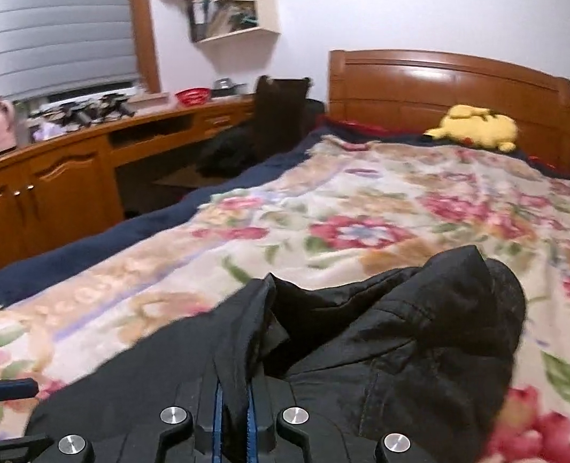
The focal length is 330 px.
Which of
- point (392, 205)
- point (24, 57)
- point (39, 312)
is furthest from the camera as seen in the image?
point (24, 57)

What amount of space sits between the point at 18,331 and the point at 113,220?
0.923 metres

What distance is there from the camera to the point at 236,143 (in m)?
1.330

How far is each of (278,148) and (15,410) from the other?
4.487 feet

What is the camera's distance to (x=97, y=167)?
43.31 inches

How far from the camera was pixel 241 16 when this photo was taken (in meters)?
1.753

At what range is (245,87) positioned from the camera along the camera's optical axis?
2168mm

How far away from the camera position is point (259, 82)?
1.196 m

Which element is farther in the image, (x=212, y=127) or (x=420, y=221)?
(x=212, y=127)

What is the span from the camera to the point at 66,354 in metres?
0.328

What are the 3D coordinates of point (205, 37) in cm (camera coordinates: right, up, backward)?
(-47.3, 132.6, -190.1)

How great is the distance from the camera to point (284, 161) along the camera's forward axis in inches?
48.91

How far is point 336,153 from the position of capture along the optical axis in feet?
4.523

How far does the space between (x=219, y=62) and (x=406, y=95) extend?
4.398ft

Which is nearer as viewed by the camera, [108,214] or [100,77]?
[108,214]

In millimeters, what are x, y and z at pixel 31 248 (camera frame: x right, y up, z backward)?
(-870, -40, -897)

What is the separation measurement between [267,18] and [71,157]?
1.462 m

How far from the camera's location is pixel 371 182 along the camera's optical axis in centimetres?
100.4

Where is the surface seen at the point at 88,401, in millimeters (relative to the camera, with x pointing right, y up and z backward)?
(-169, -149, -223)

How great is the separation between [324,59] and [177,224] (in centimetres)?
162.2

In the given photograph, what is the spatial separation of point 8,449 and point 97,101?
5.270 feet

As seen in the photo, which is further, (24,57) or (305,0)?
(305,0)

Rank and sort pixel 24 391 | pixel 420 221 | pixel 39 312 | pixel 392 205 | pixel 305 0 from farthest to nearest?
1. pixel 305 0
2. pixel 392 205
3. pixel 420 221
4. pixel 39 312
5. pixel 24 391
